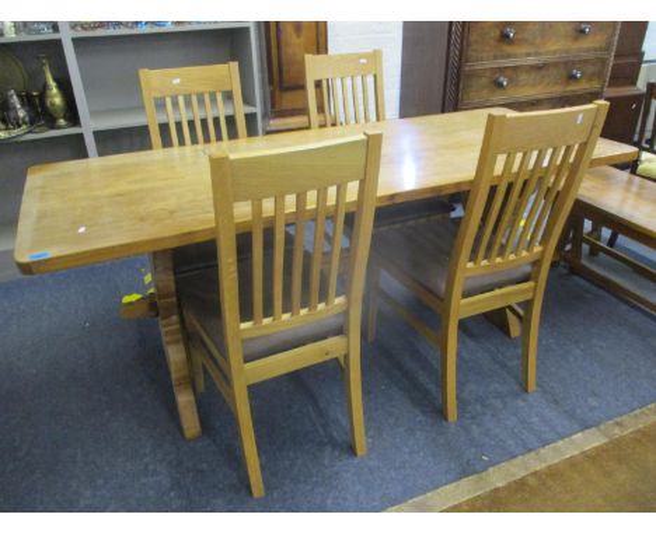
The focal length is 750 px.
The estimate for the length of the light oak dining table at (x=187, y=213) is one hundred eighty-three centimetres.
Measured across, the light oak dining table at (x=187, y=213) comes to eighty-three centimetres.
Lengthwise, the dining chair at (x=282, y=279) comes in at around ninety-four centimetres.
